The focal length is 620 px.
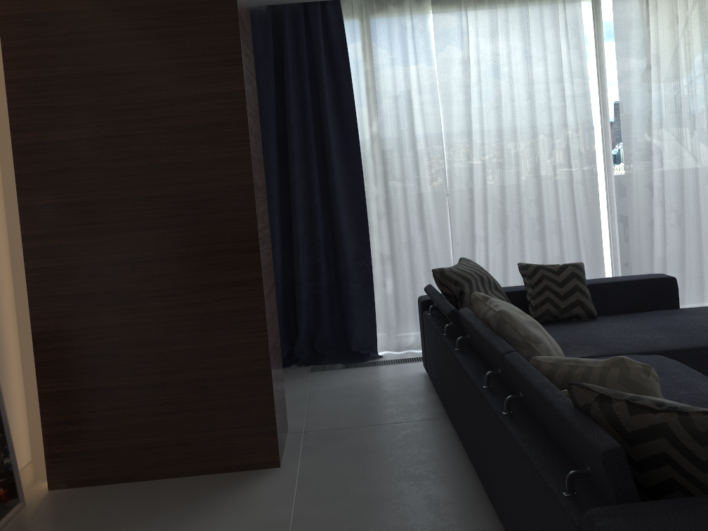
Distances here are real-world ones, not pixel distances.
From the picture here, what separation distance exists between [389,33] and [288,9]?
73 cm

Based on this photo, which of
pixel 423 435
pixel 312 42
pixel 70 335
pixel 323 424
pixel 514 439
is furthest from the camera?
pixel 312 42

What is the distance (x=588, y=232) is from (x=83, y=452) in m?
3.55

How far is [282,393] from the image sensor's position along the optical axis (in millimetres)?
3228

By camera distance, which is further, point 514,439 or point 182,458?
point 182,458

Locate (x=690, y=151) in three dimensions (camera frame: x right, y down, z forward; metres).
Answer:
(2.45, -0.83, 4.45)

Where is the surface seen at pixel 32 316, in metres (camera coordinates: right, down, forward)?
(-1.43, 0.22, 2.79)

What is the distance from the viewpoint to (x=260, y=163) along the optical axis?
3064 millimetres

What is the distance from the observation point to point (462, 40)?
4.30 metres

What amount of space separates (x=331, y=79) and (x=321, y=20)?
1.35 feet

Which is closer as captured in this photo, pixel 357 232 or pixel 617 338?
pixel 617 338

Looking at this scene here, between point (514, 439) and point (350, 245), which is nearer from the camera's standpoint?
point (514, 439)

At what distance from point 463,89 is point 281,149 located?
1375 millimetres

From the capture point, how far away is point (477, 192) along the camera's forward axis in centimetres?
452

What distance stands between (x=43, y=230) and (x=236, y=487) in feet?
4.60

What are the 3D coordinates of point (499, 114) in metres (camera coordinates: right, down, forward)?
(1.05, -1.09, 4.38)

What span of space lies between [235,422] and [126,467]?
53cm

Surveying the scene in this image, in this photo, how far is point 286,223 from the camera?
175 inches

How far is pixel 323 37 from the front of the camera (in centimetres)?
428

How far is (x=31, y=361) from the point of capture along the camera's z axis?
2.94m

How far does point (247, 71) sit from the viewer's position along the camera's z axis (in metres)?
2.82

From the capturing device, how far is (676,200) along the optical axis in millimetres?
4472

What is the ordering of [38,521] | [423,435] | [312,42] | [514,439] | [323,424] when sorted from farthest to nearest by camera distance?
[312,42] → [323,424] → [423,435] → [38,521] → [514,439]
